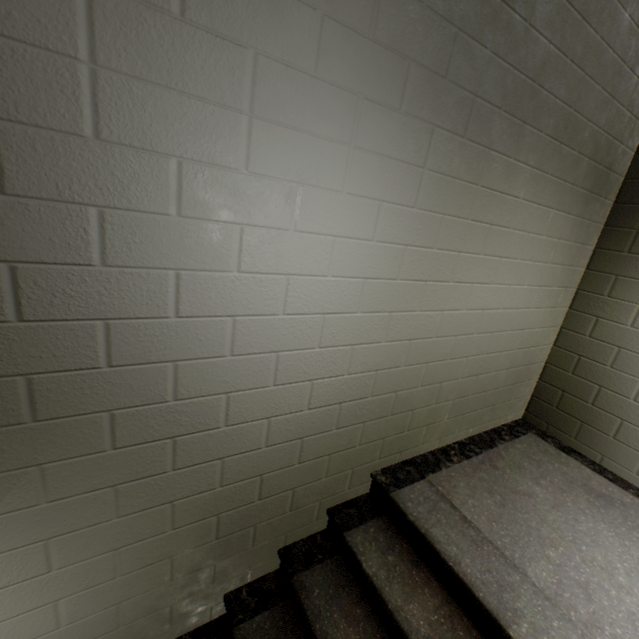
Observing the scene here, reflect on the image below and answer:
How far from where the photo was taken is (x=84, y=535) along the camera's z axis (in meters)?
1.21

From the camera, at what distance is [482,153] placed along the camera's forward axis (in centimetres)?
154

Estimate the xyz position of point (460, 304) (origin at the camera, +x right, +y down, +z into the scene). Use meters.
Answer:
(0.83, -0.09, 1.89)

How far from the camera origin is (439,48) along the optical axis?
123 centimetres

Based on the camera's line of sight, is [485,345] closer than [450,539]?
No

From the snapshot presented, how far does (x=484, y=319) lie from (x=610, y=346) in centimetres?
121

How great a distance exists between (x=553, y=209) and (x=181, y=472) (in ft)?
8.36

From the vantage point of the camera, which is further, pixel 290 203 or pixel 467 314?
pixel 467 314

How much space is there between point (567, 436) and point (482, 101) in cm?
270

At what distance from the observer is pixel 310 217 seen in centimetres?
121

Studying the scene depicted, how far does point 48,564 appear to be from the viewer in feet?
3.87

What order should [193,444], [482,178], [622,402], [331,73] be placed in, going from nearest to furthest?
[331,73] → [193,444] → [482,178] → [622,402]

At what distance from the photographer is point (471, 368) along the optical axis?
2219 millimetres

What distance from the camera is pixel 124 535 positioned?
1299 mm

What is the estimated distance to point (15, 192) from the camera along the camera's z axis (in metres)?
0.79

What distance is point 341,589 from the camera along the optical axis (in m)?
1.70

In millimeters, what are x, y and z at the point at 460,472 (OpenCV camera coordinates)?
(960, 1042, 2172)

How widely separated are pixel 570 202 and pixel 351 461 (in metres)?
2.18

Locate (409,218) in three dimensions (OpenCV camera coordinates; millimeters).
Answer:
(412, -462, 1458)

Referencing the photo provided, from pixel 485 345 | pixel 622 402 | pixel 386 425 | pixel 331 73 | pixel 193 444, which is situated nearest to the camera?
pixel 331 73

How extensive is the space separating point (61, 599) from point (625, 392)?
3509 millimetres

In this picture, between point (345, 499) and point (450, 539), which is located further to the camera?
point (345, 499)
